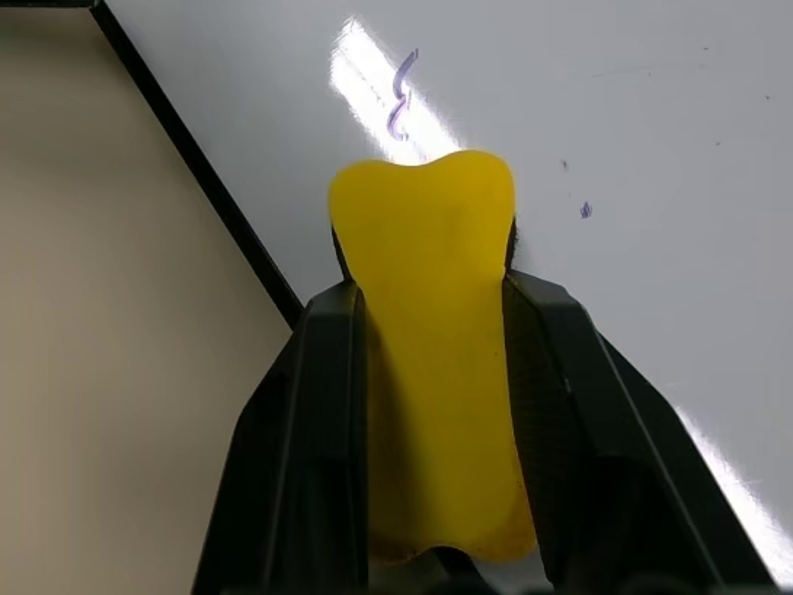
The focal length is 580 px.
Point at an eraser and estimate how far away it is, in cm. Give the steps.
Location: (434, 333)
Opposite edges: (419, 164), (443, 545)
Size in pixels = sqrt((443 - 419)^2 + (545 - 164)^2) = 382 px
Physical size ≈ 6.2 cm
Distance from the camera = focal length * physical size / size in pixels = 580 * 6.2 / 382 = 9.4 cm
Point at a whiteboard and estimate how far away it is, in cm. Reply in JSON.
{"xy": [617, 72], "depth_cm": 12.1}
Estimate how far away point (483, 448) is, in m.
0.087
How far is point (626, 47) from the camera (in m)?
0.122
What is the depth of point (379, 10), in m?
0.135
